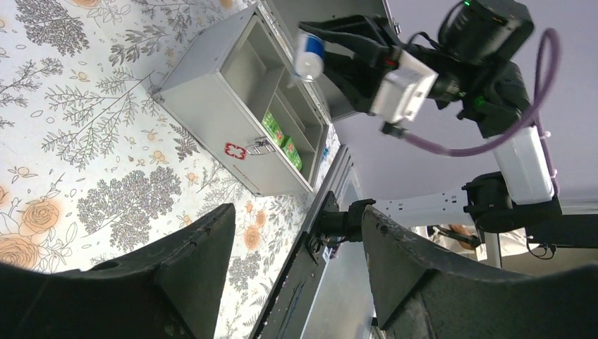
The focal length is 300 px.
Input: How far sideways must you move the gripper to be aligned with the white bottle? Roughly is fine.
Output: 0.01 metres to the right
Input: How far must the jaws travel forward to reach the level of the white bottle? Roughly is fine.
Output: 0.21 metres
